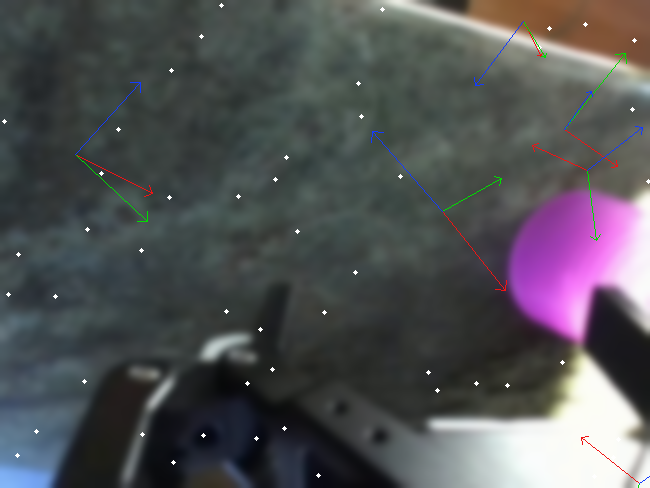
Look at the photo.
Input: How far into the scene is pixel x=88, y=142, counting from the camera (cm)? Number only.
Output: 24.6
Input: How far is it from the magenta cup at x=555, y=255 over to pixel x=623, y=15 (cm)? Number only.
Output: 114.5
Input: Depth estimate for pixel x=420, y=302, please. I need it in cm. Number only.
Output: 28.2
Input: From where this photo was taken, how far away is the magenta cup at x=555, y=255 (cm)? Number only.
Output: 25.2
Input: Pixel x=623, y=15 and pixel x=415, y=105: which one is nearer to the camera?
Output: pixel x=415, y=105
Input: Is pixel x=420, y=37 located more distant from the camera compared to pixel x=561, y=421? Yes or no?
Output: no
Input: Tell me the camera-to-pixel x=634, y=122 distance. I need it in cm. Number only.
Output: 27.7
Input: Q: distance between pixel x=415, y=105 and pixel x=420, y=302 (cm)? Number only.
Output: 10.0
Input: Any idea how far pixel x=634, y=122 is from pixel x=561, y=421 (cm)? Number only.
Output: 17.0
